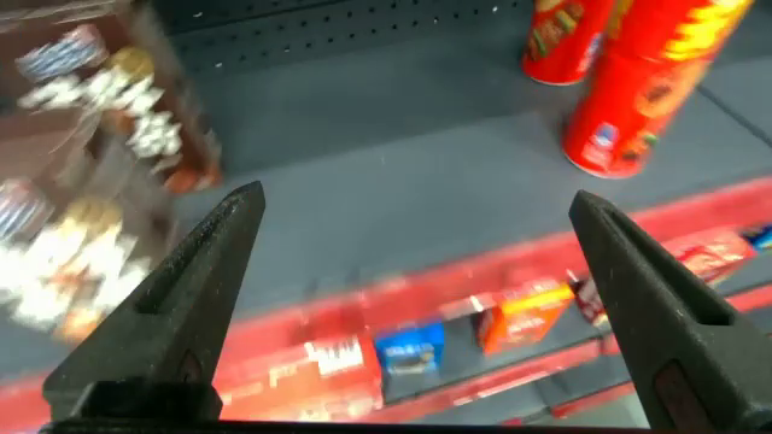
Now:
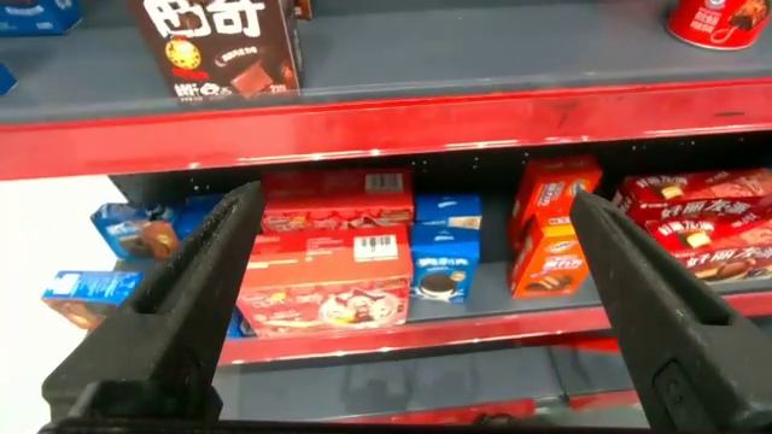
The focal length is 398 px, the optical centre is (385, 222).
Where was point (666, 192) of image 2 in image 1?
hidden
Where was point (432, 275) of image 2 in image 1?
[402, 359]
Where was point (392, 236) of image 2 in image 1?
[354, 339]
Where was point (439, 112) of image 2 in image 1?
[376, 314]
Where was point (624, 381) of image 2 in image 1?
[600, 383]
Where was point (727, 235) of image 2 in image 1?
hidden
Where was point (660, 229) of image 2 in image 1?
hidden
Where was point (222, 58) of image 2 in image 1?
hidden
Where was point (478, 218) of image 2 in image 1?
hidden
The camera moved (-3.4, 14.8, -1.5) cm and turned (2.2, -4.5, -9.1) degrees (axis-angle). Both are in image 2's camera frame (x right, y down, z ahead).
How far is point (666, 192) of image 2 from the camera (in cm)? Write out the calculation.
Match in image 1: hidden, so can't triangulate
Estimated depth ≈ 59.5 cm
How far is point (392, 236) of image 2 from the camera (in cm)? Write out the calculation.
Match in image 1: (354, 339)
Lens distortion: small
With the camera's turn undone = (354, 339) rotated by (-2.2, 4.5, 9.1) degrees = (366, 351)
Shift in y = 351 − 236 = 115 px
Pixels from centre = 351 − 222 = 129 px
Depth = (focal length × move down − pixels from centre × move ahead) / shift = (398 × 14.8 − 129 × (-1.5)) / 115 = (5890.4 − (-193.5)) / 115 = 6083.9 / 115 = 52.9 cm
